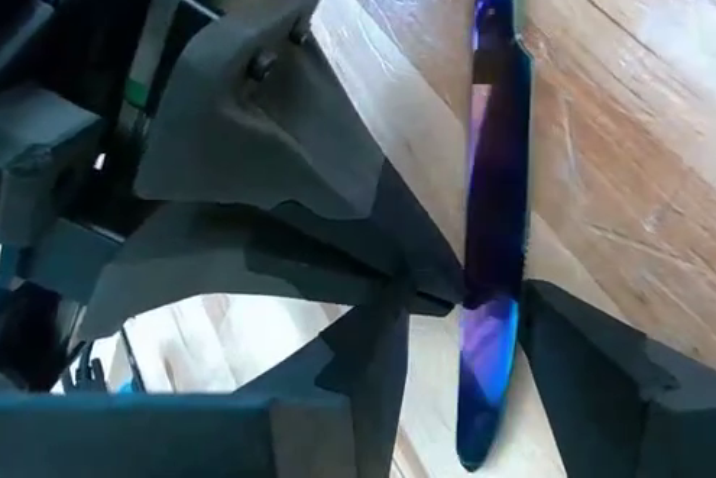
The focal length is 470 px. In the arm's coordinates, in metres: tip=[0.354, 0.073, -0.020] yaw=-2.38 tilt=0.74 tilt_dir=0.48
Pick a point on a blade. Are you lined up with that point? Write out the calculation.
Blade: pixel (493, 204)
Going straight down, the gripper lands at: (473, 297)
Error right in the picture ≈ 0.011 m
Error up in the picture ≈ 0.024 m
Picture right, in the arm's axes = (cos(yaw), sin(yaw)) = (cos(-2.38), sin(-2.38)) = (-0.724, -0.690)
Picture up, in the arm's axes = (-sin(yaw), cos(yaw)) = (0.690, -0.724)
Move = error right × picture right + error up × picture up = 0.011 × (-0.724, -0.690) + 0.024 × (0.690, -0.724) = (0.009, -0.025) m
New position = tip + move = (0.354, 0.073) + (0.009, -0.025) = (0.363, 0.048) m
Distance to move = √(0.009² + (-0.025)²) = 0.027 m
Lined up (within 0.02 m)? 0.027 ≥ 0.02, so no
